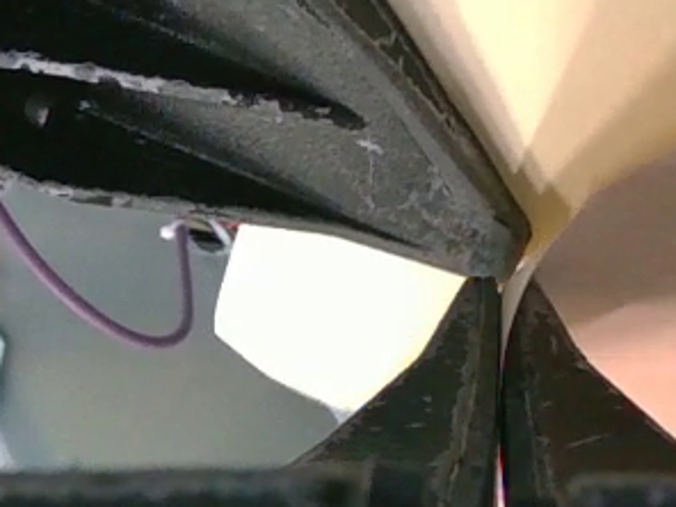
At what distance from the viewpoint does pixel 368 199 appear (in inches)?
5.87

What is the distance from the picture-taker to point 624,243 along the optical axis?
0.461 ft

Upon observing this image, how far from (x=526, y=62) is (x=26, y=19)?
0.066 m

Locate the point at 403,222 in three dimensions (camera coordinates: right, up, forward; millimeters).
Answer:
(10, 5, 150)

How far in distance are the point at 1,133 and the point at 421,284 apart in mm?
71

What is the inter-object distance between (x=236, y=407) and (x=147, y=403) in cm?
10.7

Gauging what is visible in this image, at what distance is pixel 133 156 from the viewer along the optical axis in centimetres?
15.4

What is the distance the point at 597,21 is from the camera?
0.120 metres

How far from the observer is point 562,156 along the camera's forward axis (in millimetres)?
135

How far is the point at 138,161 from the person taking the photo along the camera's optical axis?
0.154m

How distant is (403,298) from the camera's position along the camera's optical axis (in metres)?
0.177

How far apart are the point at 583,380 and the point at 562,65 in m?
0.047

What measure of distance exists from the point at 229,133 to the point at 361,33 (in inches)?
1.25

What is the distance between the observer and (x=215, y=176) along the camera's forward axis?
154 millimetres

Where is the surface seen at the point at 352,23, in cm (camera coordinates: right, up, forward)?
(0.2, 2.9, 12.5)

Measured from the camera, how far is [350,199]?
0.150 metres

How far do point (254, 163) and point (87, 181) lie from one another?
0.079ft

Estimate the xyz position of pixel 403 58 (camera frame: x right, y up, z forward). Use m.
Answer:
(0.009, 0.026, 0.131)
